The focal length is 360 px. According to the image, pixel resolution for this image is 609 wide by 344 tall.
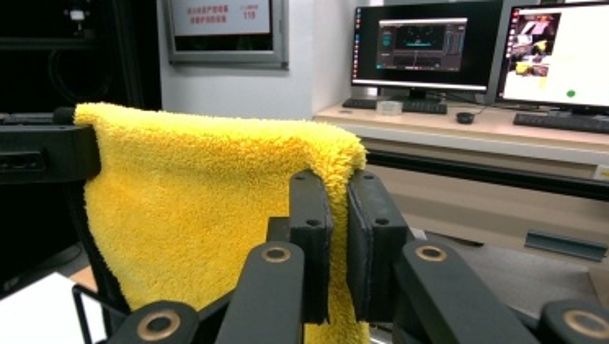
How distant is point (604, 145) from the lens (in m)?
1.05

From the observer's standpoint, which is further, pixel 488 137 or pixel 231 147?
pixel 488 137

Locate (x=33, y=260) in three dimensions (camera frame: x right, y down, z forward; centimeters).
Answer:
(-119.5, 38.9, 153.4)

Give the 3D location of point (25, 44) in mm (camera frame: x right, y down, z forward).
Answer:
(-948, -433, 1184)

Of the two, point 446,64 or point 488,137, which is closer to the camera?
point 488,137

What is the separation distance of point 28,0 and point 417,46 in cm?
149.4

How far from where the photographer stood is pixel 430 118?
138.2 cm

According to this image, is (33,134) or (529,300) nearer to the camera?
(33,134)

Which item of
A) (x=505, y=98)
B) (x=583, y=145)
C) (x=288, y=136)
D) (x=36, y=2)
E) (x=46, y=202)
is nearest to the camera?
(x=288, y=136)

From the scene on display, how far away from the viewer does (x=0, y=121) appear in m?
0.16

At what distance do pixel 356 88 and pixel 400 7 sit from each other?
1.390ft

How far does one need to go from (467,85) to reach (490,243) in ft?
2.19

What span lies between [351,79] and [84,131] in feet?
5.57

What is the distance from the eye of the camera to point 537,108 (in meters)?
1.44

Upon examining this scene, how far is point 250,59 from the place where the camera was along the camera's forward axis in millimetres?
1456

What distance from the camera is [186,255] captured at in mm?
163

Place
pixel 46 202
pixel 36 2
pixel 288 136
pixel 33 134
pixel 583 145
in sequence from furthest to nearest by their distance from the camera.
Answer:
1. pixel 46 202
2. pixel 36 2
3. pixel 583 145
4. pixel 33 134
5. pixel 288 136

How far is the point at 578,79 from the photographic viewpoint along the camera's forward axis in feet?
4.18

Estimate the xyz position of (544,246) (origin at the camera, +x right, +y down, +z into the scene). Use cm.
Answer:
(81.3, 25.5, 120.3)

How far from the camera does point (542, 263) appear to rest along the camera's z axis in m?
1.72

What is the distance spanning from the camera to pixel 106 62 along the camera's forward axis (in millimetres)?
1432

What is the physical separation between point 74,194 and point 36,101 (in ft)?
4.81

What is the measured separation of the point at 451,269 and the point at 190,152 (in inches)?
4.17
